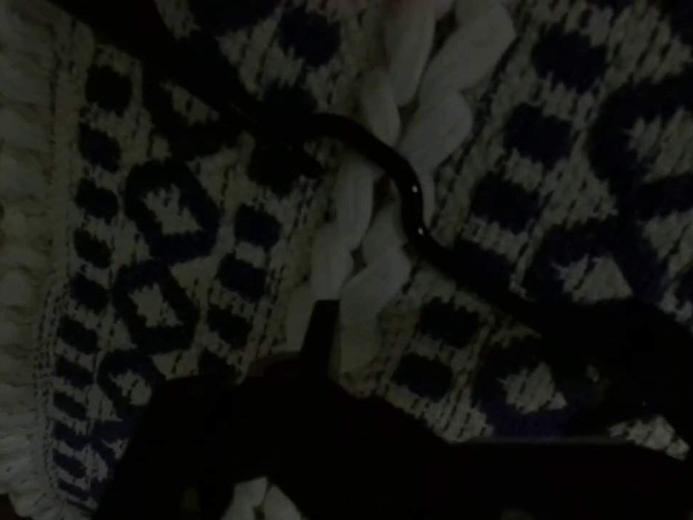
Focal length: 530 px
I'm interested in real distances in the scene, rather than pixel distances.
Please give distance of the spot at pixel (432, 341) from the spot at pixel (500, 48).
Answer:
about 8.9 cm
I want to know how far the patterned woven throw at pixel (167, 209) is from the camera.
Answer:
about 19.4 cm
